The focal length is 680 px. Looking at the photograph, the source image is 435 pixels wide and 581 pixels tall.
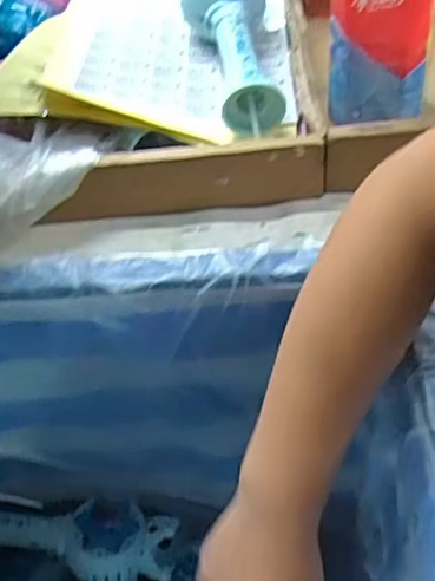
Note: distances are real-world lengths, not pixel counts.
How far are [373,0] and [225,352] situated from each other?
0.895 feet

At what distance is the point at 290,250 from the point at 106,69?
259 millimetres

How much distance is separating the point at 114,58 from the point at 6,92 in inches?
4.51

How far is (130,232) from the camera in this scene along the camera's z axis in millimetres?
521

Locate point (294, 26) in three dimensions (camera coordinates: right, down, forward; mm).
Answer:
(73, -251, 636)

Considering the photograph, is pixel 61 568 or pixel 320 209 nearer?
pixel 320 209

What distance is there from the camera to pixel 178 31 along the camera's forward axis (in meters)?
0.652

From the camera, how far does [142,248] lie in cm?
50.1

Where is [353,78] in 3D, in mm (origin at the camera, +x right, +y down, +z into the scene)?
(106, -165, 522)

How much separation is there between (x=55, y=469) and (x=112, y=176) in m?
0.286

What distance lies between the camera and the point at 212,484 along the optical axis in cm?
64.4

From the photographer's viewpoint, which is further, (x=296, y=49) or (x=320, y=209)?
(x=296, y=49)

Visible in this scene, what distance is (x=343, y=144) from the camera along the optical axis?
19.21 inches

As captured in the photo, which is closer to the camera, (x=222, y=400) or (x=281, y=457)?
(x=281, y=457)

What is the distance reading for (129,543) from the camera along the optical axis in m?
0.637

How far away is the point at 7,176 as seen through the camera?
0.468 metres

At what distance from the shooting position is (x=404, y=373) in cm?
40.0

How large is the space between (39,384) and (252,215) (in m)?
0.210

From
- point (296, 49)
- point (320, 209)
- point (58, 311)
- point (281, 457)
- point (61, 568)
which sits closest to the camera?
point (281, 457)

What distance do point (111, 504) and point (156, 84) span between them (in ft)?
1.297

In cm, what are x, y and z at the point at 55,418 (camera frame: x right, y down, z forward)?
(-13.4, 10.5, 57.0)

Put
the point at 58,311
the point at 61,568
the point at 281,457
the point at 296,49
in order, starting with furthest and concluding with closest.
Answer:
the point at 61,568 > the point at 296,49 > the point at 58,311 > the point at 281,457

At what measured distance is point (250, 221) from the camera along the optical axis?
0.519m
